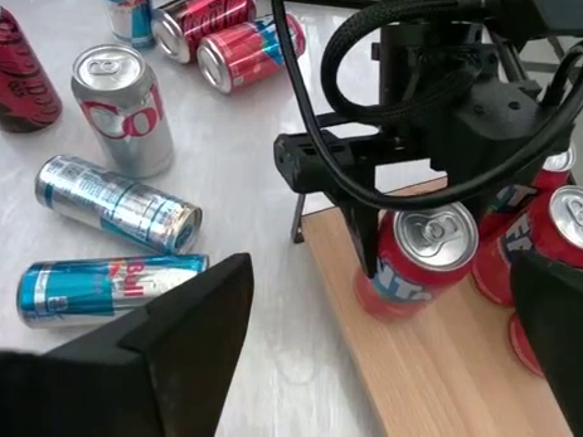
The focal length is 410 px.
Which is farther out, the silver can located at column 115, row 88 or the red Fanta can located at column 428, row 237?

The silver can.

The silver can located at column 115, row 88 — how wide is it in reality?

6.7 centimetres.

Along whichever side is longest, how long is the silver can located at column 115, row 88?

12.5 centimetres.

Any idea how far the red Fanta can located at column 428, row 237 is from the silver can located at column 115, row 88?

26.9 centimetres.

